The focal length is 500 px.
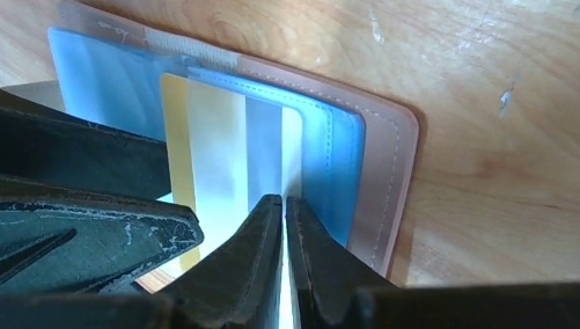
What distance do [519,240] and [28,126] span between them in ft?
0.484

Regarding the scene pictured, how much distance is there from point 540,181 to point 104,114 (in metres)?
0.161

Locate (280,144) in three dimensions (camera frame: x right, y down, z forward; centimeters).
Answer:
(-0.3, -0.6, 14.3)

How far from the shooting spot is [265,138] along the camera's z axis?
0.146 meters

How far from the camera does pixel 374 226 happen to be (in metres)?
0.139

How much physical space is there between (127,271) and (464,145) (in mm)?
102

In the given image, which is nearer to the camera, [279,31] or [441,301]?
[441,301]

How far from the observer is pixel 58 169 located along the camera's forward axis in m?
0.170

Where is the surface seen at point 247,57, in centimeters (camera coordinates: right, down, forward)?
(-1.3, -3.2, 14.6)

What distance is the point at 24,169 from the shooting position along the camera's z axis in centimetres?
16.7

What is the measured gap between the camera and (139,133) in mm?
190

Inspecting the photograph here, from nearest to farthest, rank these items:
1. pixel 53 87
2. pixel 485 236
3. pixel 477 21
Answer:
pixel 477 21
pixel 485 236
pixel 53 87

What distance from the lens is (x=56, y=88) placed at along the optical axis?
235mm

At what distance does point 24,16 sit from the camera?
0.775 feet

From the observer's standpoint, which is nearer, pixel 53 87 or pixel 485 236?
pixel 485 236

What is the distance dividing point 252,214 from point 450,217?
0.162 feet

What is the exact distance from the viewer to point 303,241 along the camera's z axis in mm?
105

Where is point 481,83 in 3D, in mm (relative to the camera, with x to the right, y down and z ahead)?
(41, -17, 105)

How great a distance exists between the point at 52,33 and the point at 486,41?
7.17 inches

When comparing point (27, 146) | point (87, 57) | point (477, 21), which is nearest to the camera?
point (477, 21)

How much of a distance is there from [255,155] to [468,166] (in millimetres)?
63

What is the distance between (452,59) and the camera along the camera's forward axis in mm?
106

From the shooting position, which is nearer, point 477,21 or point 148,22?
point 477,21
